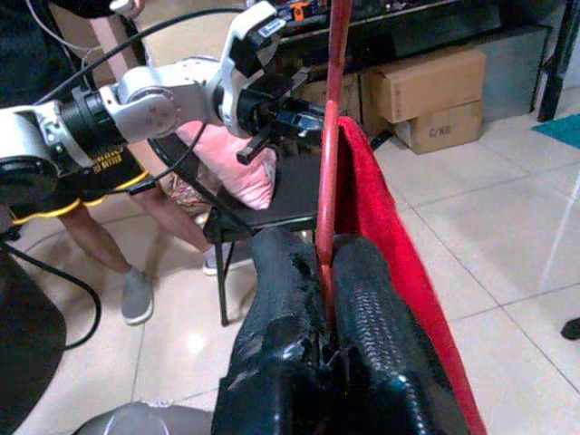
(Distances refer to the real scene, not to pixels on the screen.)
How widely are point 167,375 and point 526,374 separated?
99.4cm

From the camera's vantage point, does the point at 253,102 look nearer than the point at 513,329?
Yes

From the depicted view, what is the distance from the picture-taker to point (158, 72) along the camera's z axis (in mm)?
351

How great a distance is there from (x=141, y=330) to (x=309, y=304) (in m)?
1.40

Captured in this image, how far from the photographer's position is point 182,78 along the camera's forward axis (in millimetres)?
353

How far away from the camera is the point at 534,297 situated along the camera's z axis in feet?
3.40

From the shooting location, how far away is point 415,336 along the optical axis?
6.2 cm

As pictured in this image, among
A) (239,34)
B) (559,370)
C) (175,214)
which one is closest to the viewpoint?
(239,34)

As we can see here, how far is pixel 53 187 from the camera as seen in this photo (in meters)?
0.33

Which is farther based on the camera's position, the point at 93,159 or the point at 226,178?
the point at 226,178

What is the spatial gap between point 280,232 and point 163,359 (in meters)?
1.24

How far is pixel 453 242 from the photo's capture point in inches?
49.98

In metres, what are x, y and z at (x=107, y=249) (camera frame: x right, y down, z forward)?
(-0.643, 0.141, 1.321)

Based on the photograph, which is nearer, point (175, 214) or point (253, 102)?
point (253, 102)

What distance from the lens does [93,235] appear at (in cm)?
126.8

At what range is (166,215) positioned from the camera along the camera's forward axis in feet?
4.33

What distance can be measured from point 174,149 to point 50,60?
17.10 inches

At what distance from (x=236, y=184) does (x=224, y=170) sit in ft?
0.17

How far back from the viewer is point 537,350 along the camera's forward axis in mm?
935

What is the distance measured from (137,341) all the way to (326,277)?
136.5 cm

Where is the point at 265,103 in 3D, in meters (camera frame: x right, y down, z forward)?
(-0.019, -0.098, 0.336)

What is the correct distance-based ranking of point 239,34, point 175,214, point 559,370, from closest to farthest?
point 239,34, point 559,370, point 175,214

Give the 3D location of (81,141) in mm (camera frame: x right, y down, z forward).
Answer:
(-185, -62, 332)
